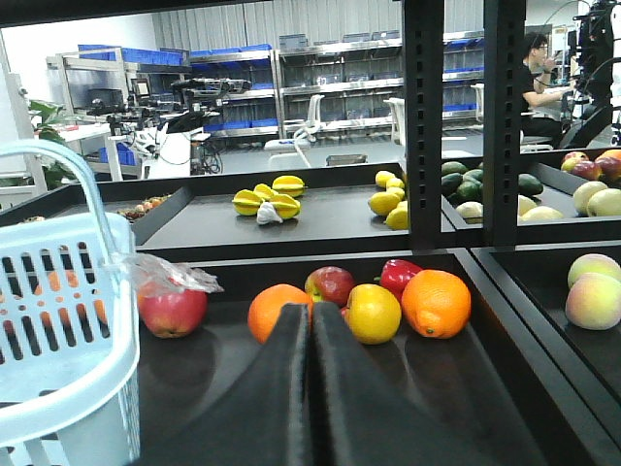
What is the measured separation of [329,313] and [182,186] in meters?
1.540

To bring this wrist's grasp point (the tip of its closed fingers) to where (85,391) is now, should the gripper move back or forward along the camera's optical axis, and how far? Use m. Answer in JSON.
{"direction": "forward", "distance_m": 0.164}

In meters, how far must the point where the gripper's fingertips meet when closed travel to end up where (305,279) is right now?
0.721

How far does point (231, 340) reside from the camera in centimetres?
73.1

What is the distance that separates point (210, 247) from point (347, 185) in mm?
755

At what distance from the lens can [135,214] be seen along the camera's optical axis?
1.414 metres

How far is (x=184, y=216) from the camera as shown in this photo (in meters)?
1.418

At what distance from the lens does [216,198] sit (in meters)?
1.610

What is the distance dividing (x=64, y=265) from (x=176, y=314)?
0.180 m

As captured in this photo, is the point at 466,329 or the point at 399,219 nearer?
the point at 466,329

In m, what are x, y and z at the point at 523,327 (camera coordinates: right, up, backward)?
(0.252, -0.129, -0.572)

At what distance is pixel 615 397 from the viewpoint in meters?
0.508

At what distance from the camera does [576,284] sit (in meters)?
0.671

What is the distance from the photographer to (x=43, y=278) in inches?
20.51

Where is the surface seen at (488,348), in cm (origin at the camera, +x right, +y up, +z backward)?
(23.3, -16.9, -63.1)

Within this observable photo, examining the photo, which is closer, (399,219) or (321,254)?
(321,254)

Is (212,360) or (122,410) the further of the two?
(212,360)

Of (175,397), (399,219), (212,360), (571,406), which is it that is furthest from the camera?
(399,219)

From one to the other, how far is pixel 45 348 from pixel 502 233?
0.688 metres

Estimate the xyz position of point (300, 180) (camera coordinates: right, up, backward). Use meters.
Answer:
(-0.030, 0.121, -1.508)

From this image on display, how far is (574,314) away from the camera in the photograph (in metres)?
0.671

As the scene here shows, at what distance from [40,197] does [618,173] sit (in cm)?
169.0

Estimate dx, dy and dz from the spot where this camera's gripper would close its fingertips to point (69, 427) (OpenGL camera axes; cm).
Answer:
(-13.6, -8.9, -15.5)

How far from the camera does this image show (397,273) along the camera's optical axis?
2.513 feet

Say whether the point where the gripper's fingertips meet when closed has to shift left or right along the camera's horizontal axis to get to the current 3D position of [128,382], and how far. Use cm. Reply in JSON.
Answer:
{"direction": "left", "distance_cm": 12.6}

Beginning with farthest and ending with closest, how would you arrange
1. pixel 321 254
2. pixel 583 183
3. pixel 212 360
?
pixel 583 183
pixel 321 254
pixel 212 360

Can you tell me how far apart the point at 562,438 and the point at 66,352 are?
1.646 feet
